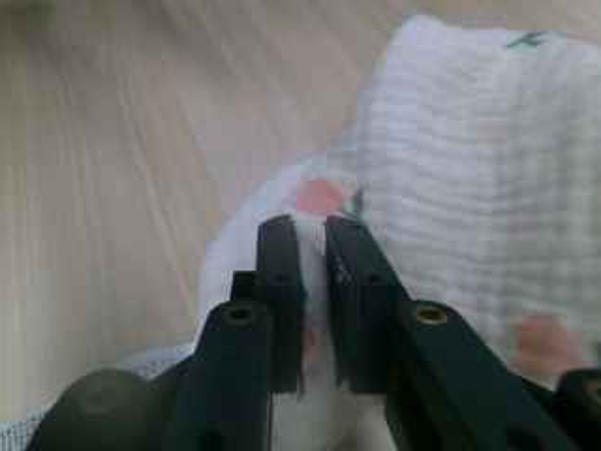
> Can you tell me which is farther away, the spot at (x=38, y=76) or the spot at (x=592, y=354)?
The spot at (x=38, y=76) is farther.
> Please compute the straight-line distance between the spot at (x=19, y=414) and the spot at (x=297, y=335).
Somewhere around 10.4 cm.
> camera distance: the spot at (x=297, y=335) less than the spot at (x=188, y=314)?
Yep
> State how much farther from the camera the spot at (x=263, y=123) is than the spot at (x=85, y=235).
That's about 2.5 cm.
